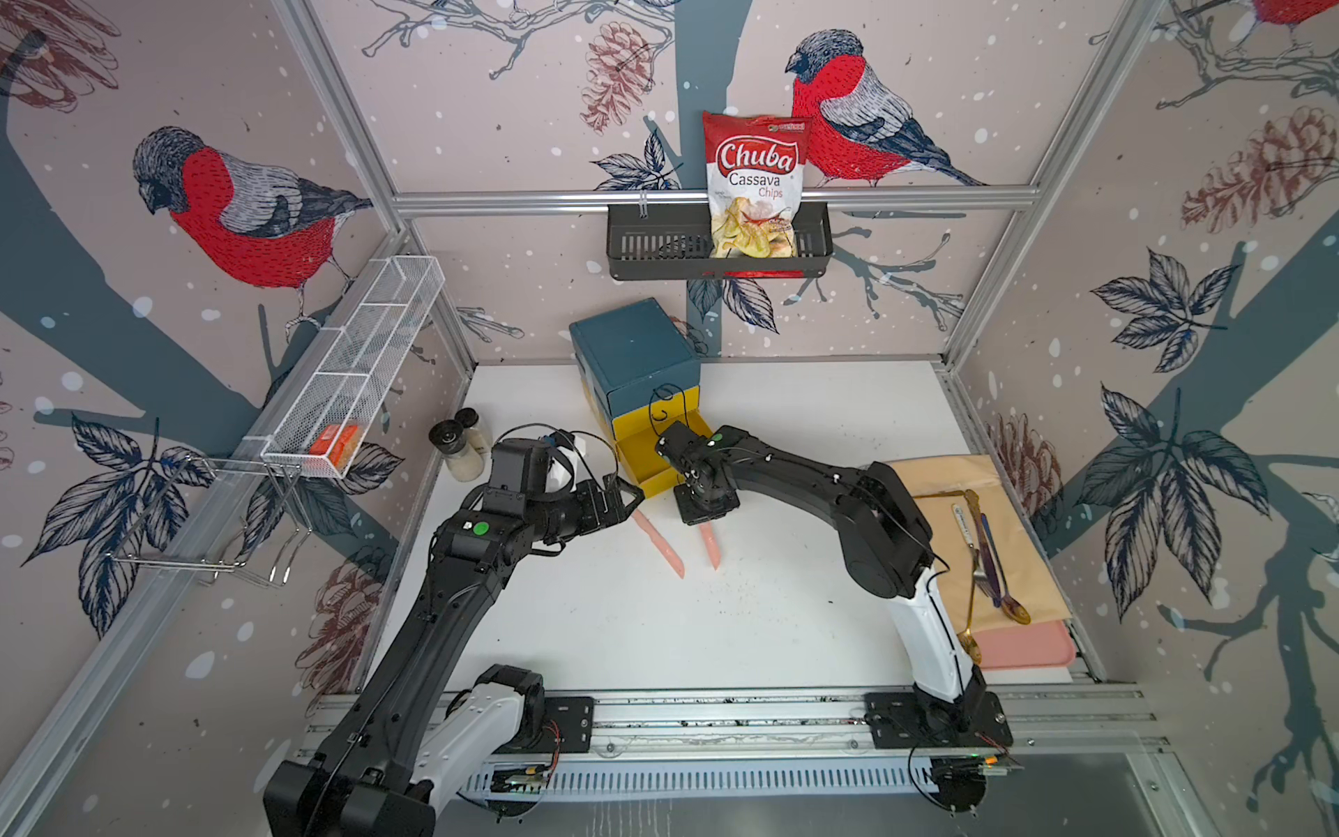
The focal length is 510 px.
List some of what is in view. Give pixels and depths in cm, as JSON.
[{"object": "black cap shaker bottle", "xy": [448, 436], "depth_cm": 94.9}]
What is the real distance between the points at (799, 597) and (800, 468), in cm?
36.2
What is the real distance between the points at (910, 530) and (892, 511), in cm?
2.9
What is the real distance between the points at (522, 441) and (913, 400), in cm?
89.8
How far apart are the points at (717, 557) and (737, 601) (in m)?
0.079
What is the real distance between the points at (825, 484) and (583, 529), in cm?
31.3
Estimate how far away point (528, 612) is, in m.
0.854
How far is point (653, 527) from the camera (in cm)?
95.2
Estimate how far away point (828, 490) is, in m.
0.575
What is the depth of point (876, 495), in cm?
59.3
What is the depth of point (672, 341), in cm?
96.4
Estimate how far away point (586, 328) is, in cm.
98.7
